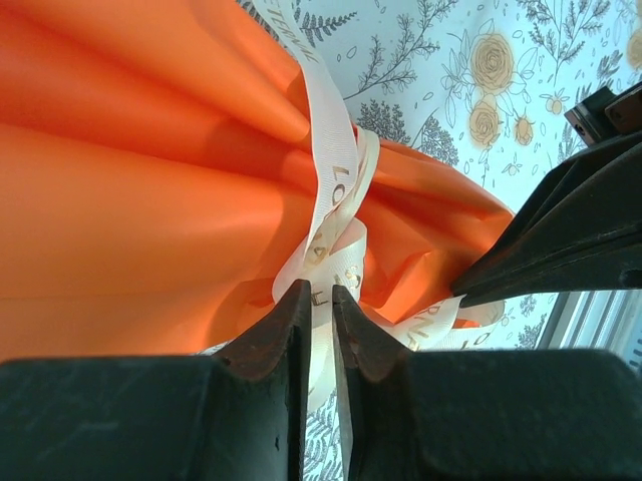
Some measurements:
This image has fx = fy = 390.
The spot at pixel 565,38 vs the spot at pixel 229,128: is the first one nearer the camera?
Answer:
Nope
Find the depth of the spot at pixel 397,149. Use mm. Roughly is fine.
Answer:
Roughly 194 mm from the viewpoint.
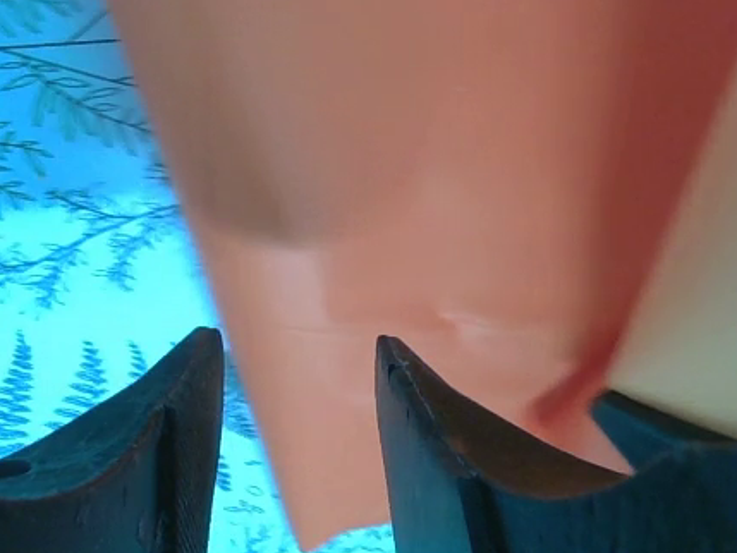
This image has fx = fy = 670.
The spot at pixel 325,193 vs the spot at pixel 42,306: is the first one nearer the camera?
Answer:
Nope
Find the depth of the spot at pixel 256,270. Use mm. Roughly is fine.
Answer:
Roughly 199 mm from the viewpoint.
